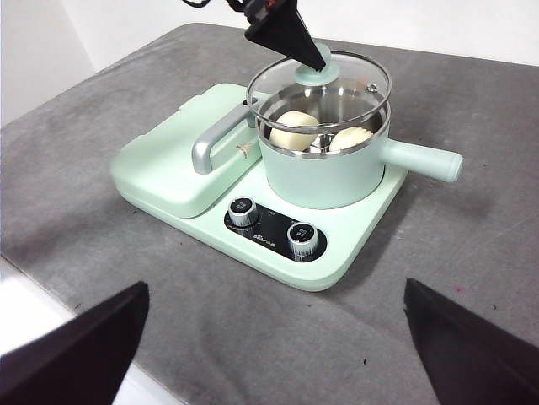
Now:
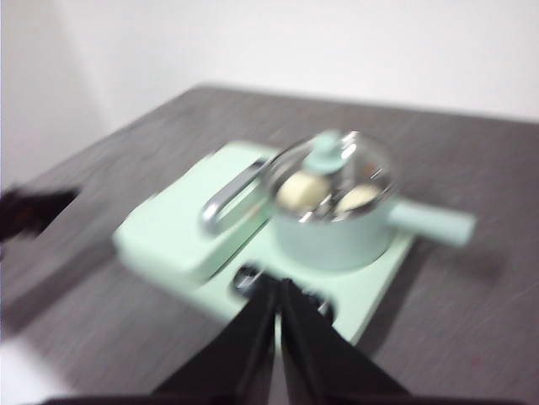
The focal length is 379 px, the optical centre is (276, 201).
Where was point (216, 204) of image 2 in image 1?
[207, 141]
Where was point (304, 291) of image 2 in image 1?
[294, 226]
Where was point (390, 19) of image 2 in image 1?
out of view
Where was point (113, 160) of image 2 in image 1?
[100, 100]
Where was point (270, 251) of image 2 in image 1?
[263, 189]
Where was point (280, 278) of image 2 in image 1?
[271, 213]
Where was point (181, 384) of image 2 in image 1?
on the gripper
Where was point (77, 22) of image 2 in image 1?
out of view
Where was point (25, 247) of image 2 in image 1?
[16, 187]
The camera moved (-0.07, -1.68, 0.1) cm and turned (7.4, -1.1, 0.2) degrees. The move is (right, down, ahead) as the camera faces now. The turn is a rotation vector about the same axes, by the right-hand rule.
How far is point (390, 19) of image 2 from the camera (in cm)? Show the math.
Match in image 1: out of view, so can't triangulate
Estimated depth: about 75.6 cm
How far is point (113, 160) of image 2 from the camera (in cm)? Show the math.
Match in image 1: (100, 100)
Lens distortion: small
Without the rotation = (100, 100) rotated by (-7.4, 1.1, -0.2) degrees = (113, 152)
Shift in y = 152 - 160 = -8 px, too small to triangulate
Estimated depth: about 86.6 cm
